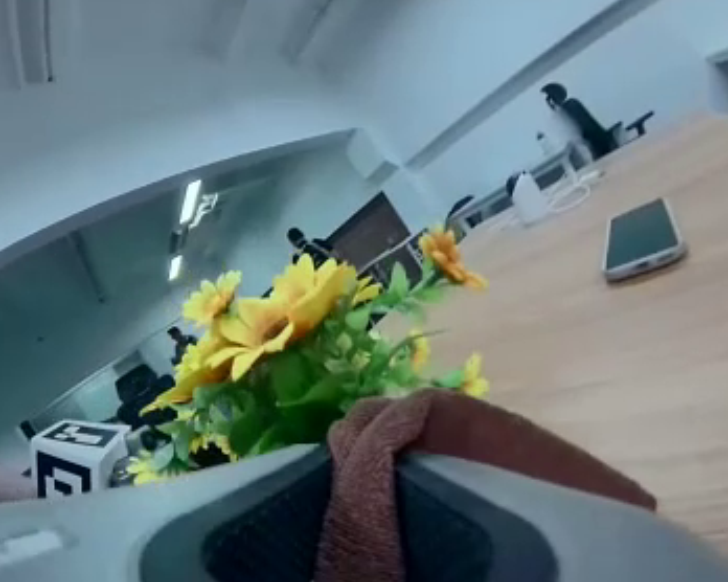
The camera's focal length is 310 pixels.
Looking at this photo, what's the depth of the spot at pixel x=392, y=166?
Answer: 11 ft
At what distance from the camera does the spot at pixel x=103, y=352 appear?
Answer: 15 ft
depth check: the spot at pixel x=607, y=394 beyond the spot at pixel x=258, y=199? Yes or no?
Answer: no
